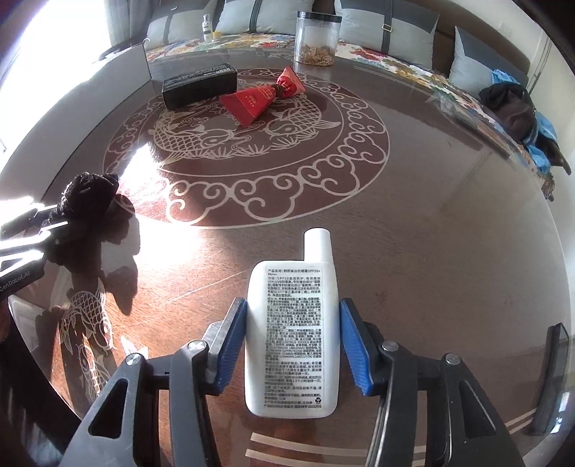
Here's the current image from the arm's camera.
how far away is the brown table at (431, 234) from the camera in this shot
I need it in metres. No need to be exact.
0.16 m
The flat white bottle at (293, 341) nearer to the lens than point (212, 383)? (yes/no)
no
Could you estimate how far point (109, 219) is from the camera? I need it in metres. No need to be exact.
0.15 m
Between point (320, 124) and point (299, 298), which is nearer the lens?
point (299, 298)
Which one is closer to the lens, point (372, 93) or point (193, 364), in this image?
point (193, 364)
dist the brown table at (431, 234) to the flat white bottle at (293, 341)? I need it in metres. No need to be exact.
0.14 m
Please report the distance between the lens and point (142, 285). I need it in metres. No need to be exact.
0.13 m
